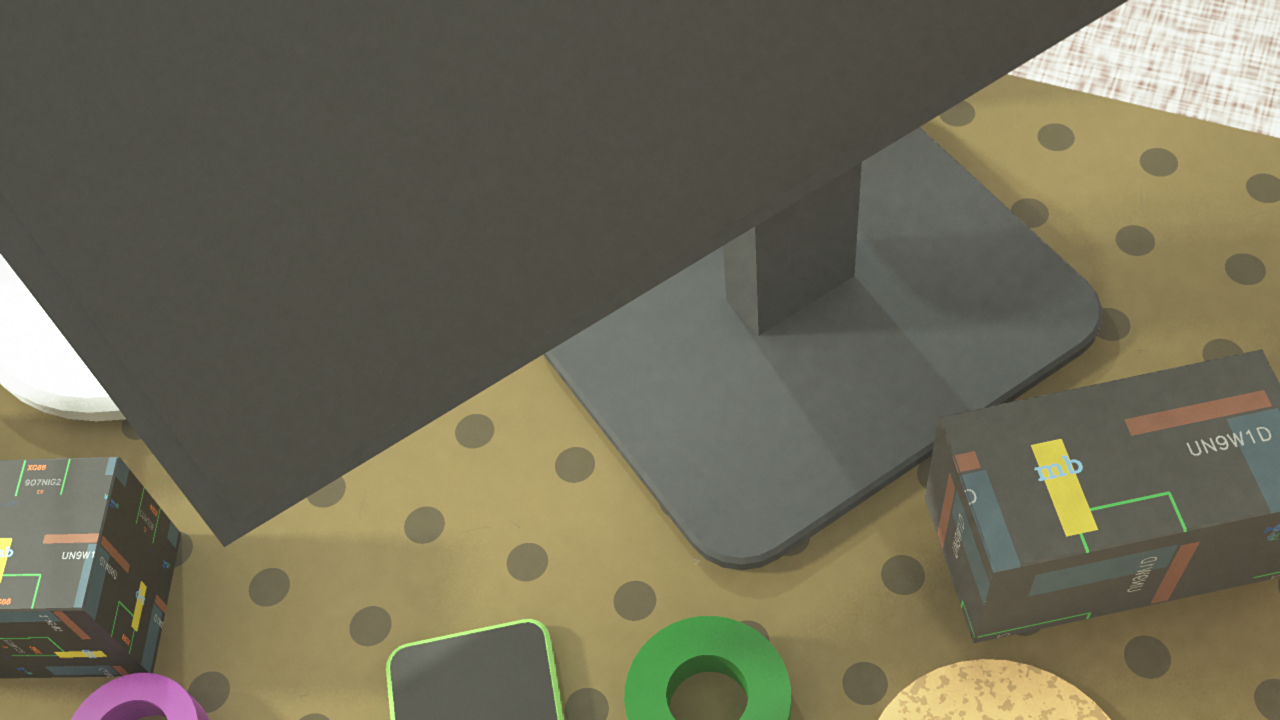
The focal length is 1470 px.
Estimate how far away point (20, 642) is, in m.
0.58
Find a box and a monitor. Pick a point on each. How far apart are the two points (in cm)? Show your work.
Box: at (1110, 495), depth ≈ 54.2 cm
Monitor: at (517, 207), depth ≈ 48.2 cm
Gap in the image plane ≈ 23.6 cm
Depth gap = 54.2 - 48.2 = 6.0 cm
Total distance = √(gap in the image plane² + depth gap²) = √(23.6² + 6.0²) = 24.4 cm
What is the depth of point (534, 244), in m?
0.50
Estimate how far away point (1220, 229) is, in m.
0.69
